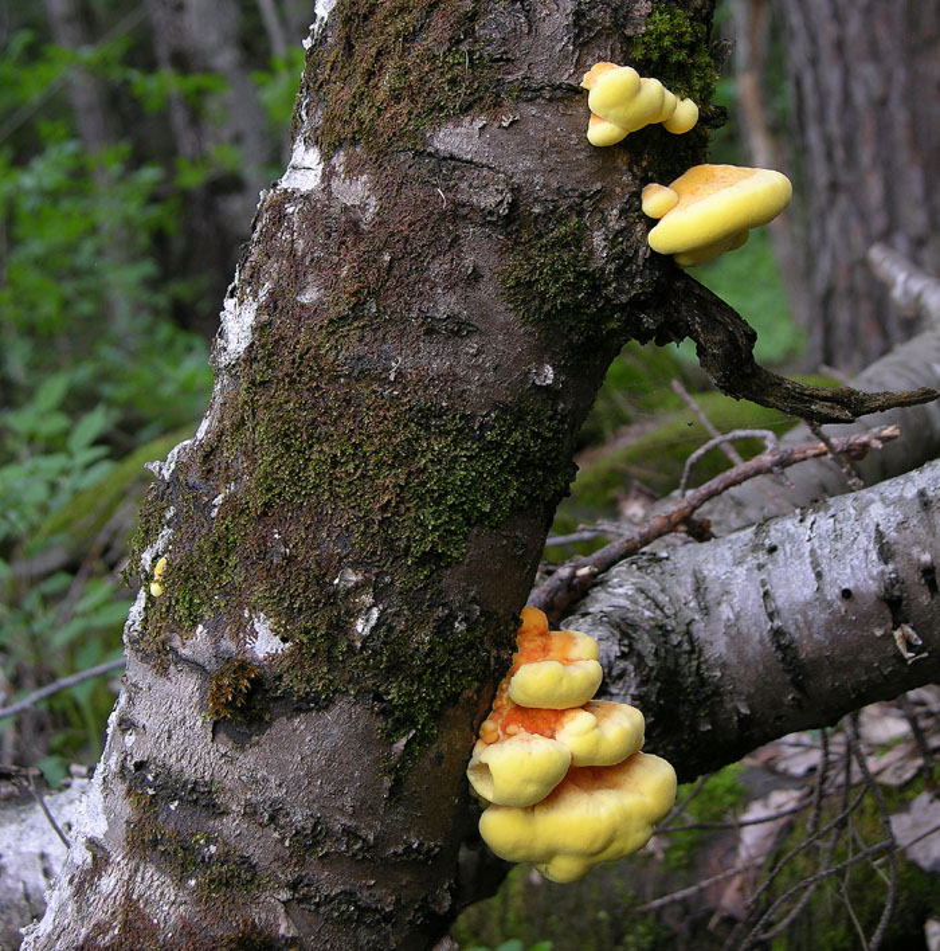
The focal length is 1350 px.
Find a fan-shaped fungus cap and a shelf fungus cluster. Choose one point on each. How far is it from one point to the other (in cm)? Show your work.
Fan-shaped fungus cap: pixel (584, 818), depth ≈ 76.0 cm
Shelf fungus cluster: pixel (564, 760), depth ≈ 75.0 cm
Gap in the image plane ≈ 3.7 cm
Depth gap = 76.0 − 75.0 = 1.0 cm
Straight-line distance = √(gap in the image plane² + depth gap²) = √(3.7² + 1.0²) = 3.8 cm
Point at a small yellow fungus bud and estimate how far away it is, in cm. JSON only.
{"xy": [631, 104], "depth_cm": 73.9}
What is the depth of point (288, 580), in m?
0.76
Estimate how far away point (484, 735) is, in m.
0.80
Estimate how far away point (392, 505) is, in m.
0.76
